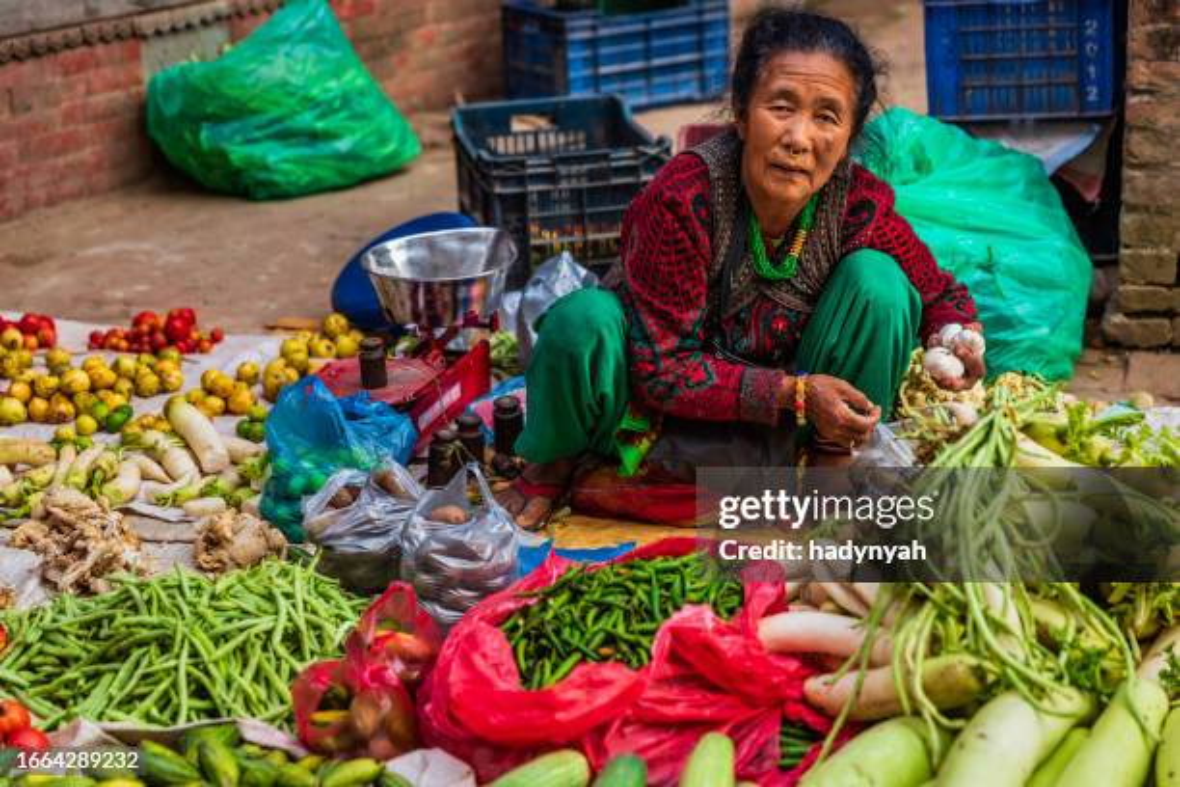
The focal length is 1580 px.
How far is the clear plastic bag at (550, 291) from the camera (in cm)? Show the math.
Edges: (596, 275), (520, 359)
Physical span ~ 36.6 cm
Span in pixels = sqrt((596 - 520)**2 + (359 - 275)**2) = 113 px
Depth = focal length * physical span / span in pixels = 1580 * 36.6 / 113 = 511.8 cm
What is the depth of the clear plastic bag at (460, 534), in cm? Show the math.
Edges: (402, 580), (506, 510)
Physical span ~ 28.3 cm
Span in pixels = sqrt((506 - 402)**2 + (580 - 510)**2) = 125 px
Depth = focal length * physical span / span in pixels = 1580 * 28.3 / 125 = 357.7 cm
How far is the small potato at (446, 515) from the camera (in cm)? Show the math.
Edges: (429, 514), (468, 515)
Physical span ~ 9.0 cm
Span in pixels = sqrt((468 - 429)**2 + (515 - 514)**2) = 39 px
Depth = focal length * physical span / span in pixels = 1580 * 9.0 / 39 = 364.6 cm
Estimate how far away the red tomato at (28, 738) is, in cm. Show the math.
Edges: (0, 741), (49, 741)
Physical span ~ 9.3 cm
Span in pixels = 49 - 0 = 49 px
Depth = focal length * physical span / span in pixels = 1580 * 9.3 / 49 = 299.9 cm
